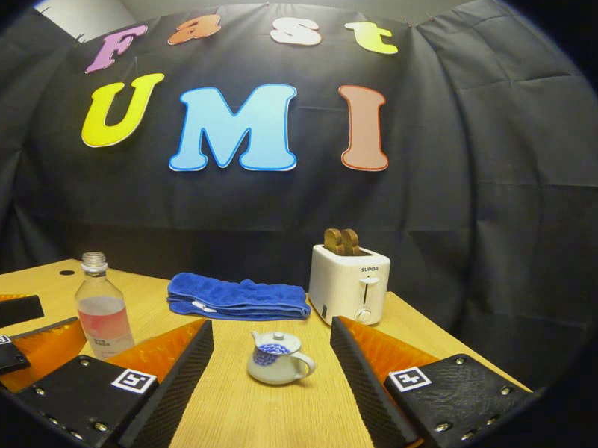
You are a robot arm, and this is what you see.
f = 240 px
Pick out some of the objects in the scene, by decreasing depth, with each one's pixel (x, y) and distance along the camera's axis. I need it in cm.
- blue letter M: [263, 115]; 61.4 cm
- yellow letter U: [95, 133]; 59.4 cm
- blue towel: [188, 293]; 49.9 cm
- white toaster: [354, 287]; 40.9 cm
- white and blue teapot: [276, 358]; 24.5 cm
- clear plastic bottle: [101, 311]; 18.2 cm

